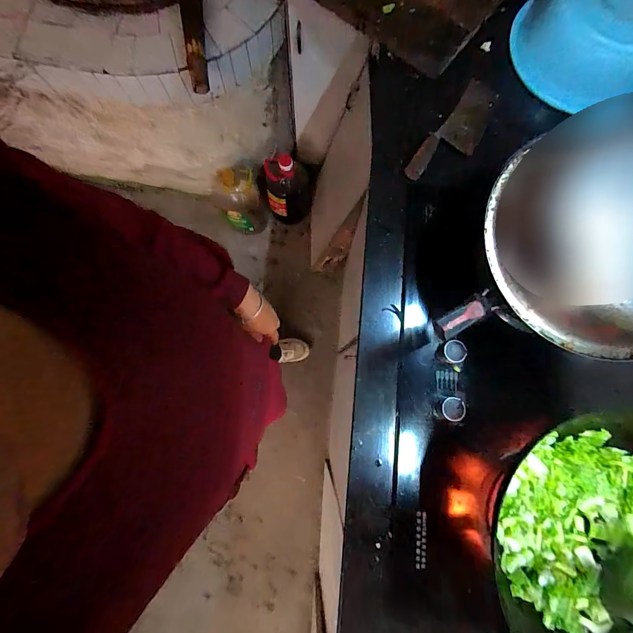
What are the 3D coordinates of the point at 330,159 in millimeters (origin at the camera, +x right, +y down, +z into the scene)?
(49, -552, 1173)

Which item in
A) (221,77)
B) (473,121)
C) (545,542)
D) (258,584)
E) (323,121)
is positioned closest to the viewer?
(545,542)

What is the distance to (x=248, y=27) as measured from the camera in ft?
2.40

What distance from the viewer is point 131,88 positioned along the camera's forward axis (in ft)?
2.49

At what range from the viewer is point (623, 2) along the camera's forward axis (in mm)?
586

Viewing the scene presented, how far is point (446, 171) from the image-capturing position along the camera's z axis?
617 millimetres

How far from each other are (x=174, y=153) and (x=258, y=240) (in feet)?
1.48

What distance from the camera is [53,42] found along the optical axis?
2.298ft

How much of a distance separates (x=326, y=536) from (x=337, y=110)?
137.0 cm

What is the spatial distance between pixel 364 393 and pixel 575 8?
800 mm

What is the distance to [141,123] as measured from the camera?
0.94 m

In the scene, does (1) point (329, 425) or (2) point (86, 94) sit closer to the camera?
(2) point (86, 94)

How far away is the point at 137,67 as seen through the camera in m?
0.73

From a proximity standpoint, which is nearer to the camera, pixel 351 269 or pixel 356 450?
pixel 356 450

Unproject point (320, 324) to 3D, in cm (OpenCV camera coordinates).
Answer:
(2.0, 3.3, 144.6)

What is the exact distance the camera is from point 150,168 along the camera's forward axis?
116.8cm

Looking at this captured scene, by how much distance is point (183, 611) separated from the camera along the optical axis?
45.61 inches

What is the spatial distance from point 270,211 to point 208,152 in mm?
352

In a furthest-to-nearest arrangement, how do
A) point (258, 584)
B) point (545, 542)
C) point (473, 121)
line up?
point (258, 584)
point (473, 121)
point (545, 542)

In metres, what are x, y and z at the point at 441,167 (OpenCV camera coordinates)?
(0.232, -0.278, 0.620)

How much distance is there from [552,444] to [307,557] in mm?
1104

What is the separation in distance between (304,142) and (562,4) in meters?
0.75

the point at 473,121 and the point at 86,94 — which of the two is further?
the point at 86,94
